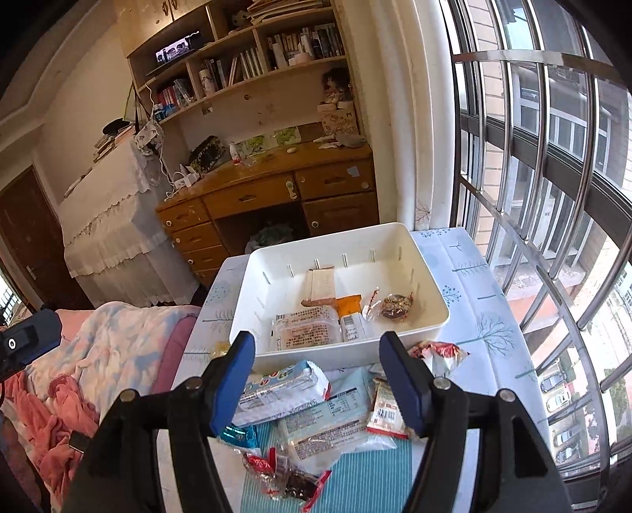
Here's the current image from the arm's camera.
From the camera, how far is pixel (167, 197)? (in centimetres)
120.9 cm
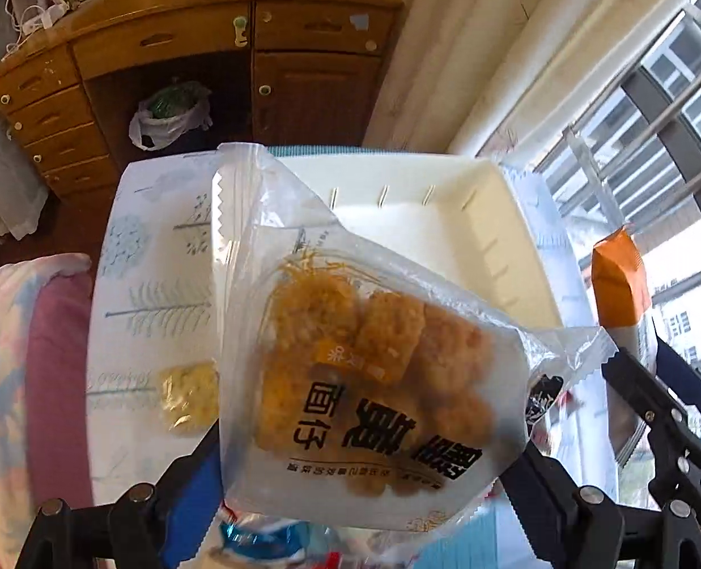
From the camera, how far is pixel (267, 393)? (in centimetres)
8.2 cm
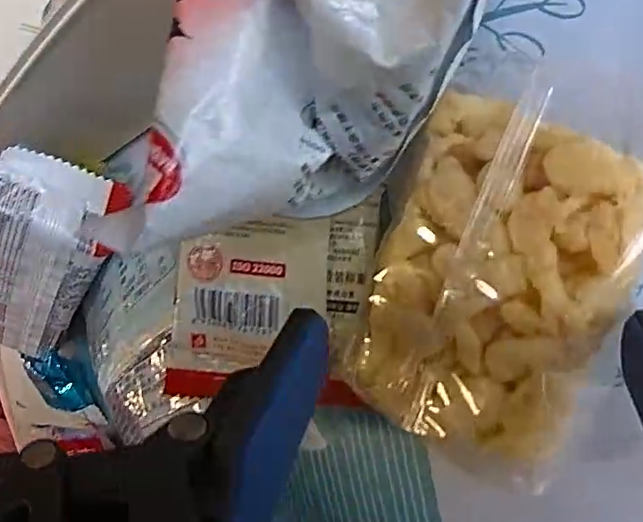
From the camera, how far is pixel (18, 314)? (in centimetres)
24.9 cm
